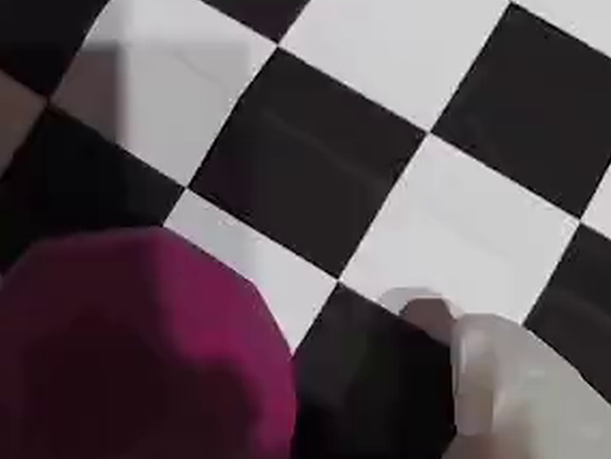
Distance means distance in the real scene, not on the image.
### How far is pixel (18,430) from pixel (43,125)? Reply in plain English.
The 3D distance between pixel (18,430) and pixel (43,125) comes to 0.047 metres.

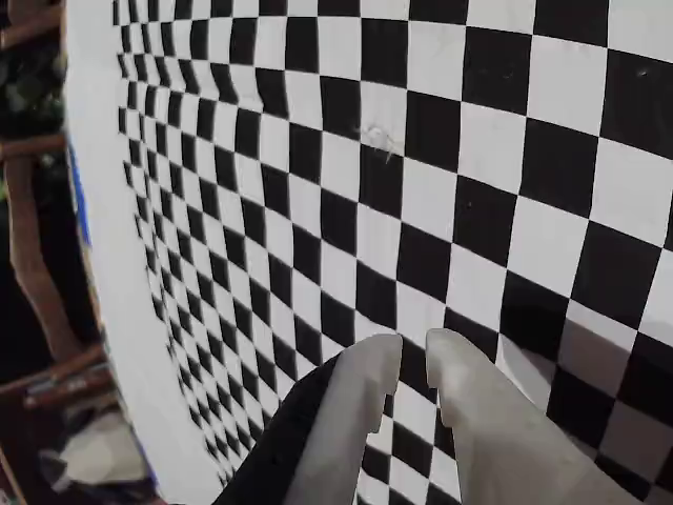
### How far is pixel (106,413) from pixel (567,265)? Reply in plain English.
The 3D distance between pixel (106,413) and pixel (567,265) comes to 1.397 metres.

